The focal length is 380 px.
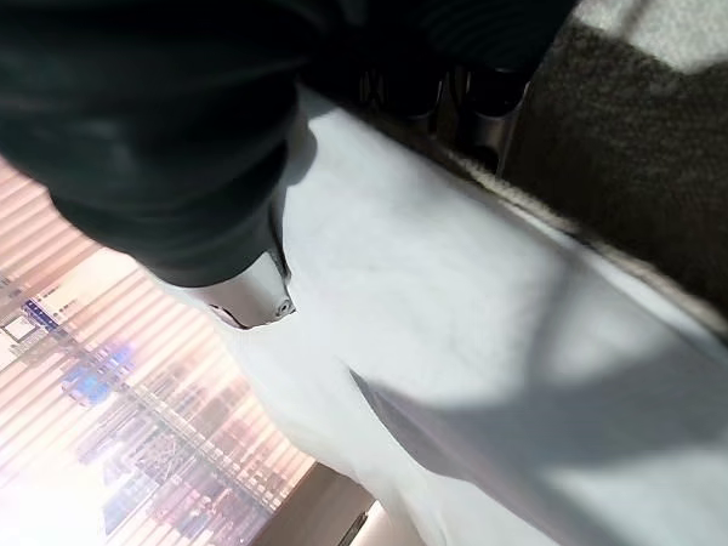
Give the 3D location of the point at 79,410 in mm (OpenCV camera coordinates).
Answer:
(-580, 281, 749)

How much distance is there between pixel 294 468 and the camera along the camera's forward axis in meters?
0.966

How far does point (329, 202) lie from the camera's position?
7.6cm

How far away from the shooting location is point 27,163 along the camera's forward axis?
0.057 metres

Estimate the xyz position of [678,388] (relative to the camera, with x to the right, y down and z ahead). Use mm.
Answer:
(59, 22, 73)

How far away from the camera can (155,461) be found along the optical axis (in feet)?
2.636

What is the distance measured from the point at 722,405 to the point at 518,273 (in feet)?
0.125

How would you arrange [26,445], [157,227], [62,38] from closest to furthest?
[62,38], [157,227], [26,445]

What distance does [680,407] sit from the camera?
75mm

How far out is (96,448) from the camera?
75.3 centimetres

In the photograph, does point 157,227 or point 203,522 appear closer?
point 157,227

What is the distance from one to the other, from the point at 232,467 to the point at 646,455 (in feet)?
3.235

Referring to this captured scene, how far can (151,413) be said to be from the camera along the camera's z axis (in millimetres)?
818

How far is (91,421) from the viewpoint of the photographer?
2.481ft

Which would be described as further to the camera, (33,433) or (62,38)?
(33,433)

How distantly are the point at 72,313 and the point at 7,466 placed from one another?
0.994ft

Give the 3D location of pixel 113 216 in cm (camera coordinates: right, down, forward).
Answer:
(-4.5, -1.0, 6.8)

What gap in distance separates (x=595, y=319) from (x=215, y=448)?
0.980 meters

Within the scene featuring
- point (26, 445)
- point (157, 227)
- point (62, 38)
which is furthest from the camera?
point (26, 445)

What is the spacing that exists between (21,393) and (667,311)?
3.231 ft

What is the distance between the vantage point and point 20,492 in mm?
676

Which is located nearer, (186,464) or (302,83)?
(302,83)
